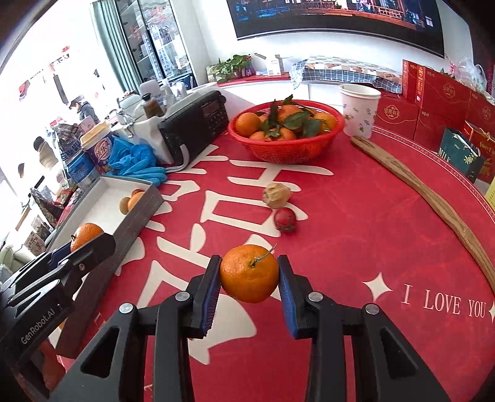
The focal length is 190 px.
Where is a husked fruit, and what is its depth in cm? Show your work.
Position in the image: (276, 195)
Opposite edges: (269, 207), (282, 183)
Apparent size = sqrt((282 - 269)^2 + (207 - 183)^2) = 27 px
True size: about 2.8 cm
Depth = focal length * true size / apparent size = 190 * 2.8 / 27 = 19.7 cm
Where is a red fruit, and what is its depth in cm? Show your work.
Position in the image: (285, 219)
Opposite edges: (285, 207), (285, 232)
Apparent size = 232 - 207 = 25 px
True size: about 2.4 cm
Depth = focal length * true size / apparent size = 190 * 2.4 / 25 = 18.2 cm
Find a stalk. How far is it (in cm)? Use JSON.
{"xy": [256, 259], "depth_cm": 10.1}
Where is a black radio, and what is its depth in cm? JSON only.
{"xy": [195, 124], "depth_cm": 29.6}
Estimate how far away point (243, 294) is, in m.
0.098
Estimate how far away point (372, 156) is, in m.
0.227
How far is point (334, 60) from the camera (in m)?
1.035
